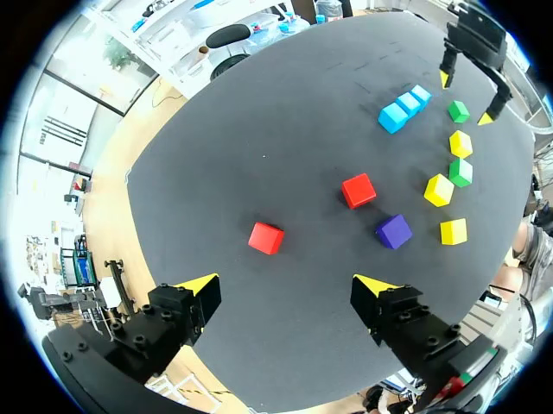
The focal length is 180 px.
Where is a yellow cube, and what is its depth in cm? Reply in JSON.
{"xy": [438, 193], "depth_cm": 16.5}
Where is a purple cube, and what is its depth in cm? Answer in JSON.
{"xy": [394, 232], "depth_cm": 17.5}
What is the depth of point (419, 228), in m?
0.193
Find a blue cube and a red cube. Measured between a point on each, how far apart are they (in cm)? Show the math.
Blue cube: at (392, 118), depth: about 19.0 cm
Red cube: at (265, 239), depth: about 20.9 cm
Gap across the image: about 22.9 cm
Depth gap = 20.9 - 19.0 = 1.9 cm
Total distance = sqrt(gap across the image^2 + depth gap^2) = sqrt(22.9^2 + 1.9^2) = 23.0 cm
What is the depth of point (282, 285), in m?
0.226
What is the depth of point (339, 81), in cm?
24.6
